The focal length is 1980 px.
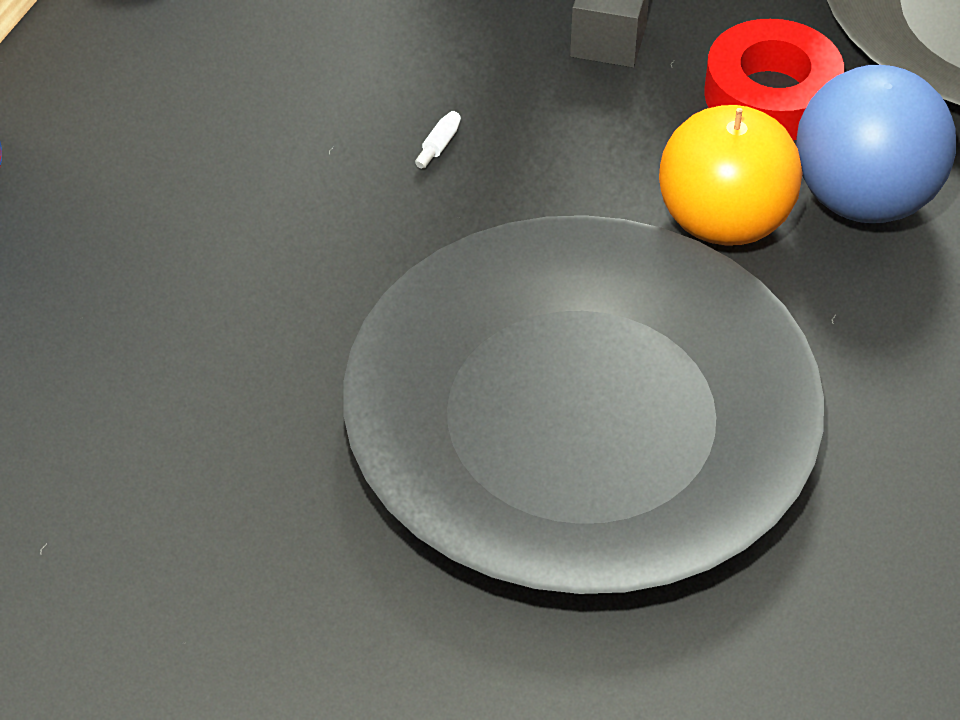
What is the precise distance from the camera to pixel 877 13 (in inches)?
36.54

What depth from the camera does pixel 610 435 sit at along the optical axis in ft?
2.56

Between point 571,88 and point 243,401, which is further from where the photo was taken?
point 571,88

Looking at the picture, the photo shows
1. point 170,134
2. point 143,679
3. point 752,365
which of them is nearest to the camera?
point 143,679

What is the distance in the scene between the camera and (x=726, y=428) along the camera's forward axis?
0.78 m

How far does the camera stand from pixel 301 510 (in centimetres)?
76.1

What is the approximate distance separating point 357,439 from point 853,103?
9.76 inches

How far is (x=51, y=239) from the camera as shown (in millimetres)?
851

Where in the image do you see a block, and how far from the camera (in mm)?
(608, 30), 906 mm

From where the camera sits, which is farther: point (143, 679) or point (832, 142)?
point (832, 142)

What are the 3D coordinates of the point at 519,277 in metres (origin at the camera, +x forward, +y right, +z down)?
(0.823, 0.016, -0.034)

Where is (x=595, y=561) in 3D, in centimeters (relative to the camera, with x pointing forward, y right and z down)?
(73.1, 4.3, 7.4)

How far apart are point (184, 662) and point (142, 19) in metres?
0.35

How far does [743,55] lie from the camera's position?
0.90m

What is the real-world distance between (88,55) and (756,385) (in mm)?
358

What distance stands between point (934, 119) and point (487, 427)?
0.23 meters

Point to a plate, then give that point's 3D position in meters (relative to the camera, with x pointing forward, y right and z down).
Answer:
(583,404), at (0.789, 0.041, 0.018)

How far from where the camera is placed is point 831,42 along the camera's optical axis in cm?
90.3

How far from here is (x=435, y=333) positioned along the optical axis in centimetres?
80.4
